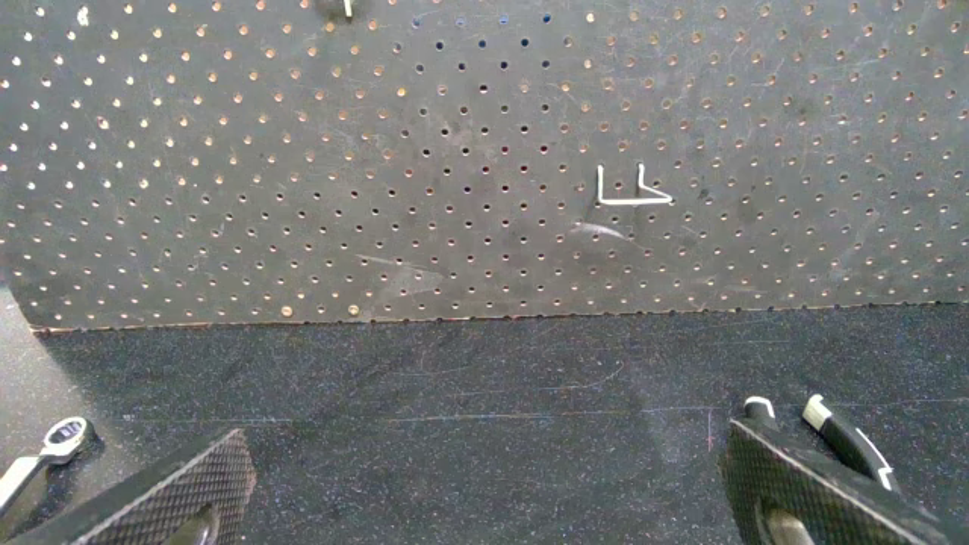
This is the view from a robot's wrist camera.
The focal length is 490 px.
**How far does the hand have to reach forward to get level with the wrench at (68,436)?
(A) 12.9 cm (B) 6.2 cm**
(A) 12.9 cm

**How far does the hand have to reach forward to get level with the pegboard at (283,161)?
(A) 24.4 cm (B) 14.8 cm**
(A) 24.4 cm

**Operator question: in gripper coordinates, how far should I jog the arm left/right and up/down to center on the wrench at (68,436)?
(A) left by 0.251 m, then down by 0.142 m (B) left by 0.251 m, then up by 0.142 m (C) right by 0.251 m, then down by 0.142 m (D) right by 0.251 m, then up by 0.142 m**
(A) left by 0.251 m, then down by 0.142 m

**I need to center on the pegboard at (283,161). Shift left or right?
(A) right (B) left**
(B) left

